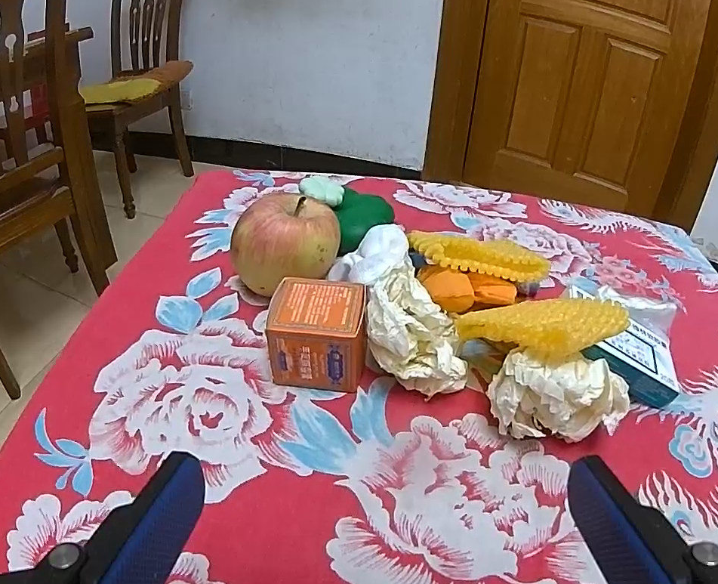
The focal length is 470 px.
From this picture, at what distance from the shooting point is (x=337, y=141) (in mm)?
1695

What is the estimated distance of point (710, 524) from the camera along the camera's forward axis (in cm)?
17.4

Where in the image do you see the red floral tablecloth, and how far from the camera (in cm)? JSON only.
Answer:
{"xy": [319, 530], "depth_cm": 18.8}

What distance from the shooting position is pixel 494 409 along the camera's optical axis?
22.4 cm

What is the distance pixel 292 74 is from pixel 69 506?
5.559 ft

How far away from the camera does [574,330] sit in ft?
0.641

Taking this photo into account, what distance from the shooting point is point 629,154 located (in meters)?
1.459

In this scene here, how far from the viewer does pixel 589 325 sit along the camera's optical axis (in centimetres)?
19.7

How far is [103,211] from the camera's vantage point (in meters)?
1.228

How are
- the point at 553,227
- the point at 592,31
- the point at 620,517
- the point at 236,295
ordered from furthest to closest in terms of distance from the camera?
the point at 592,31 > the point at 553,227 > the point at 236,295 > the point at 620,517

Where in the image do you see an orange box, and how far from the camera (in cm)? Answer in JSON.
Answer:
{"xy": [317, 334], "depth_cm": 23.1}

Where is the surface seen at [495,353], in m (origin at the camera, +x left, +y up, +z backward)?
(-0.079, -0.035, -0.259)

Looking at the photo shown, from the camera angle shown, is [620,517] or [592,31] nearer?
[620,517]

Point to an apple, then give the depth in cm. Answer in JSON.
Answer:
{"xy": [285, 241], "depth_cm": 28.3}

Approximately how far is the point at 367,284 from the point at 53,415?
21.1 cm

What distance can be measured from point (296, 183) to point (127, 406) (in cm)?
31.2

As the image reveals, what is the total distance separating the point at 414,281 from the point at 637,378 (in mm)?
145

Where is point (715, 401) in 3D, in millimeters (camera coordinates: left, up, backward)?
(-245, -71, -245)

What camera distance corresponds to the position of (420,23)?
4.348 feet

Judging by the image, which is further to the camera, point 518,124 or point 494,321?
point 518,124
